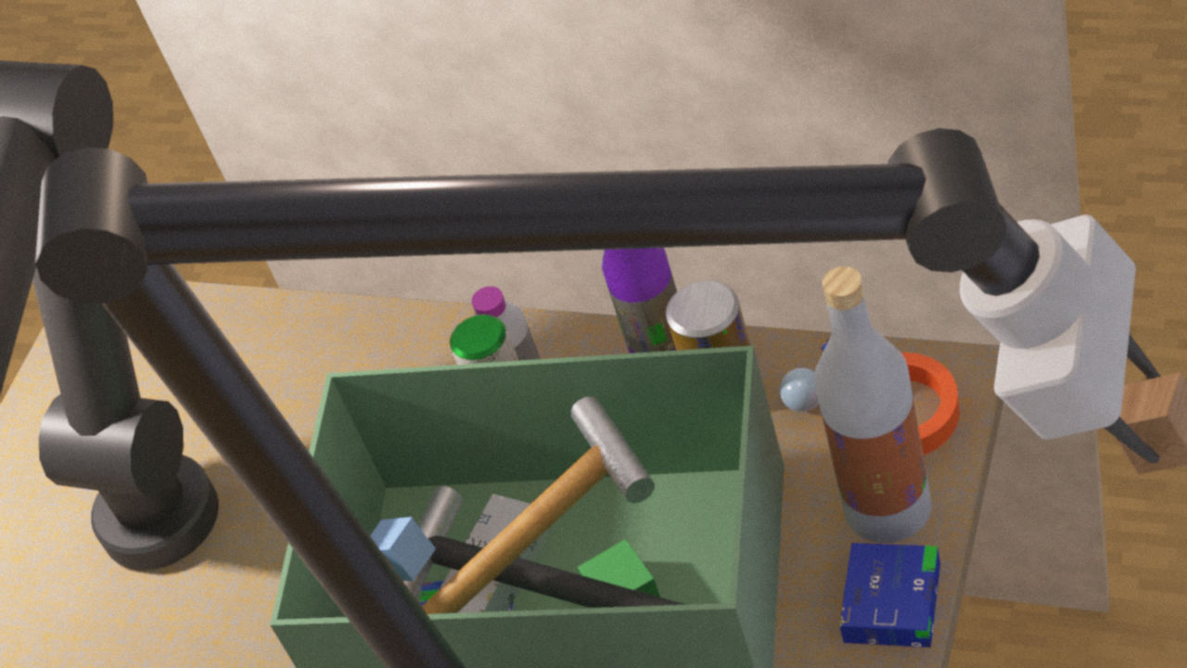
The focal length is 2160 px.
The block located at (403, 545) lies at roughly 1.82 m from the camera.
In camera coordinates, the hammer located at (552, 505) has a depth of 1.80 m.
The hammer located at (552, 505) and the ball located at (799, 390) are 0.28 m apart.
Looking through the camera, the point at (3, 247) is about 1.71 m away.
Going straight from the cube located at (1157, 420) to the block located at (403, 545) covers 0.69 m.
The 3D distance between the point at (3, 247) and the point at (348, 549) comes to 0.48 m.
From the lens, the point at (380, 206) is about 1.19 m away.
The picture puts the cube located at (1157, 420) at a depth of 1.40 m.
